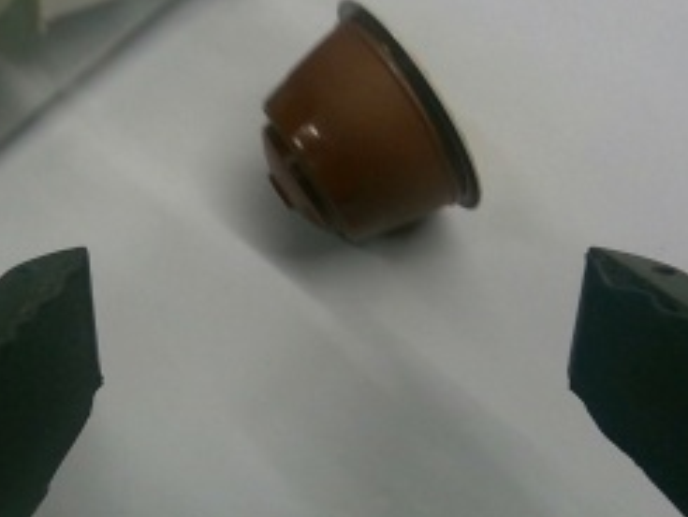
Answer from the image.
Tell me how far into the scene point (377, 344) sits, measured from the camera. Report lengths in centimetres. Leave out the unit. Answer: 14.2
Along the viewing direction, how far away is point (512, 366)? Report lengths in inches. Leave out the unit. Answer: 5.7
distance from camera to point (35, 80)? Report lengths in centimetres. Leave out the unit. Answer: 15.8
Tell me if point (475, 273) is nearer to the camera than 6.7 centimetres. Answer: no
